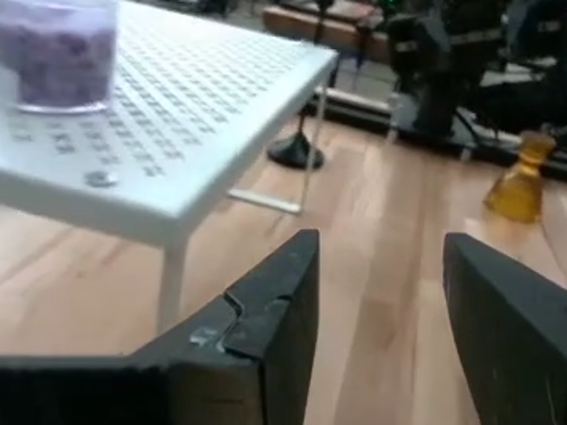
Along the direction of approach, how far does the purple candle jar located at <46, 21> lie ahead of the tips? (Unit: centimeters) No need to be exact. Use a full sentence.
Projected onto the approach axis, the distance from the fingertips to the purple candle jar located at <46, 21> comes to 10 cm.

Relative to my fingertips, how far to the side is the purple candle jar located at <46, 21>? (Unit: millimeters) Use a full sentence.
The left-right offset of the purple candle jar located at <46, 21> with respect to the end effector is 123 mm left.

